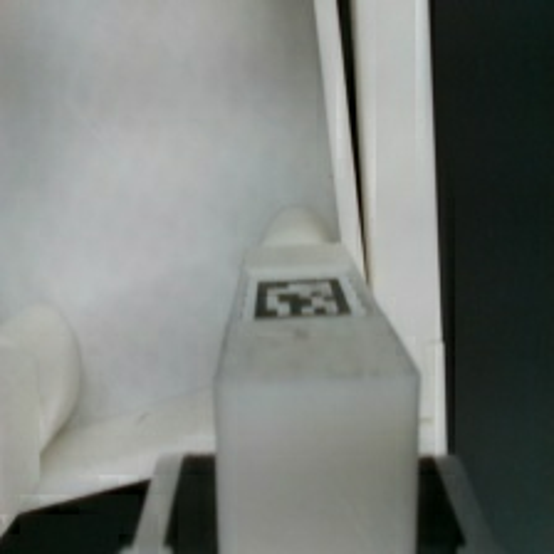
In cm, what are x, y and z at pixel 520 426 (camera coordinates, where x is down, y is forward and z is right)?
(3.4, 15.6, 9.5)

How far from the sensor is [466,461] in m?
0.16

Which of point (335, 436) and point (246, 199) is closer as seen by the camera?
point (335, 436)

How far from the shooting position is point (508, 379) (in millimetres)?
154

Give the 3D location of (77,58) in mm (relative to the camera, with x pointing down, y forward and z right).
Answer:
(-47, 154, -80)

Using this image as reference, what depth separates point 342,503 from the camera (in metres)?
0.06

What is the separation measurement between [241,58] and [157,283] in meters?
0.06

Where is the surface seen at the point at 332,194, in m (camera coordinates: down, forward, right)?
(-0.017, 0.150, 0.020)

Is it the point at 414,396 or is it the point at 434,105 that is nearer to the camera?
the point at 414,396

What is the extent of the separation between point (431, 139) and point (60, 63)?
139 millimetres

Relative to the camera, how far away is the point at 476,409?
157 mm

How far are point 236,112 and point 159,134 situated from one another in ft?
0.10

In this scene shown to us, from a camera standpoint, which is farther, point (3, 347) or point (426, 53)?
point (3, 347)

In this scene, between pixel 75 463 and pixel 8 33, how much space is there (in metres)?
0.10

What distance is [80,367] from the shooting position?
0.566ft

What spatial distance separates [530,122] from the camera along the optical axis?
0.14m

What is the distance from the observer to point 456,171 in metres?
0.14

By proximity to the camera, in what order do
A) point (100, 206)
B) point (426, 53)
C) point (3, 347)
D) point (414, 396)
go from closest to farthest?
point (414, 396) → point (426, 53) → point (3, 347) → point (100, 206)

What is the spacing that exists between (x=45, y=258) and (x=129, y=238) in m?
0.04

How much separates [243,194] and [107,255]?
2.37 inches

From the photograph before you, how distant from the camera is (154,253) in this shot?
162 millimetres

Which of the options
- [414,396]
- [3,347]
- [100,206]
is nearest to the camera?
[414,396]

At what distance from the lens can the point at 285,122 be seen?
14.9 centimetres
